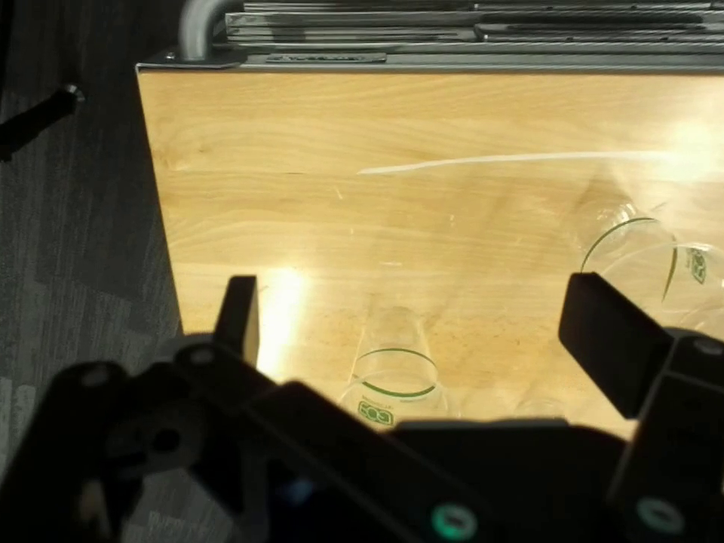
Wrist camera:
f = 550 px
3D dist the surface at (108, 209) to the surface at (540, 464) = 157.5 cm
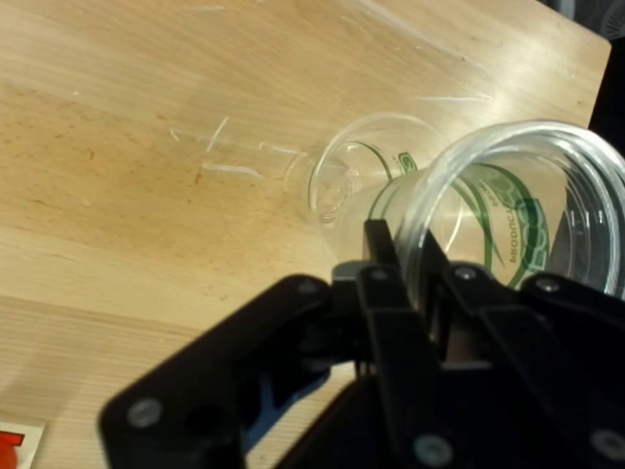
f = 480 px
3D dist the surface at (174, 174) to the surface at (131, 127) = 4.0 cm
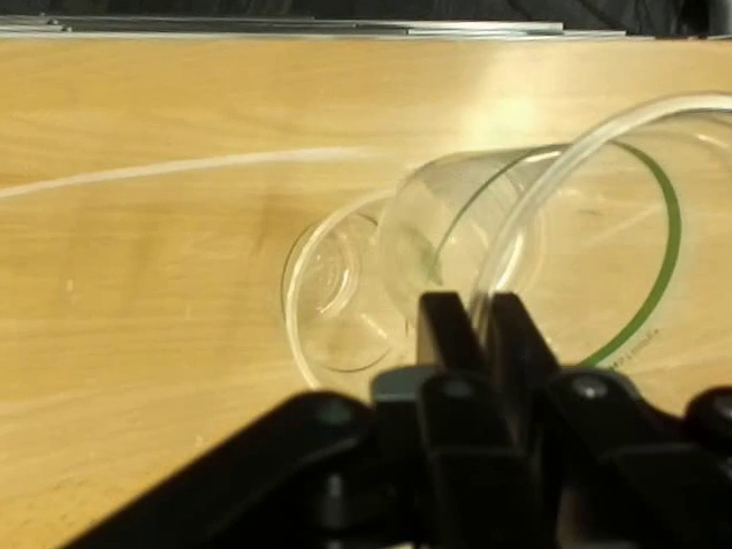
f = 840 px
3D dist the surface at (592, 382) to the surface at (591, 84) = 40.0 cm
